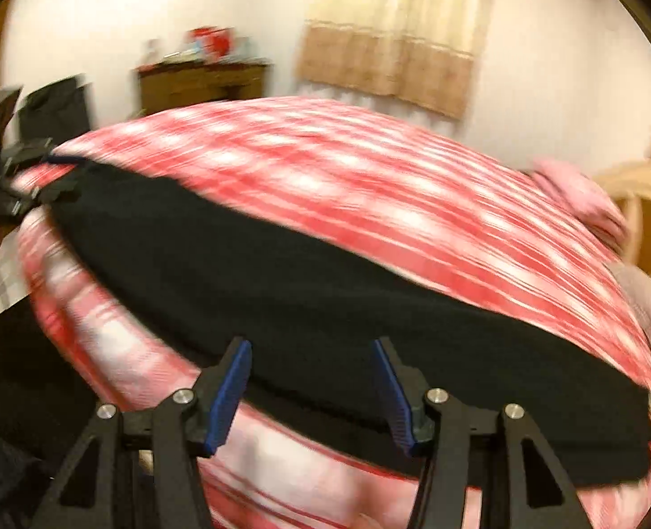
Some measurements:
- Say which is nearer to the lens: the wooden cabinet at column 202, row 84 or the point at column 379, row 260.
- The point at column 379, row 260.
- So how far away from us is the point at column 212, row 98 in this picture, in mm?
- ~1865 mm.
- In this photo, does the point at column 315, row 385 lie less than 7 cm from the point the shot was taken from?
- No.
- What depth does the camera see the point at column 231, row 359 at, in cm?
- ~9.3 cm.
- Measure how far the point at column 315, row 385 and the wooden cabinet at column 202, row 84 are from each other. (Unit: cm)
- ~231.0 cm.
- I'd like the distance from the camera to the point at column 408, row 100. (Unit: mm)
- ~1910 mm.
